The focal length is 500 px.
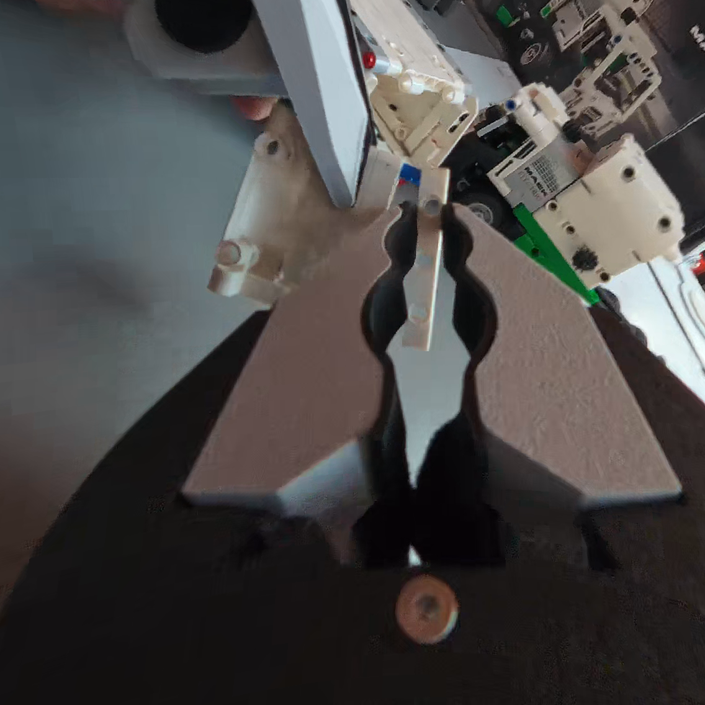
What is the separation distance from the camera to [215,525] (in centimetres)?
6.9

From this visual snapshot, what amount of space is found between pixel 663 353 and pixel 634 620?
17.28 inches

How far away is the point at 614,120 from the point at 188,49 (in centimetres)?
45.4

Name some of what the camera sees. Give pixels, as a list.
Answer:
- white beam (422, 280)

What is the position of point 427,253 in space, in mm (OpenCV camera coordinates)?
(24, -31, 145)

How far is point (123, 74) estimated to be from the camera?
184mm

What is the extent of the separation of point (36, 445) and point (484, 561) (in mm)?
125

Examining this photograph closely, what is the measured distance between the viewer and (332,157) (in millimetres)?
131

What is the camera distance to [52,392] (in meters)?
0.139

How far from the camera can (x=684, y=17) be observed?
35.9 cm

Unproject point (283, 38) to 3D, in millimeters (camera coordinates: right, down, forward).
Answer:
(-16, -78, 116)

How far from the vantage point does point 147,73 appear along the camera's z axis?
19.0 centimetres

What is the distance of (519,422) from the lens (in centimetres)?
7.3

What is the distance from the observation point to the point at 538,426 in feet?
0.236
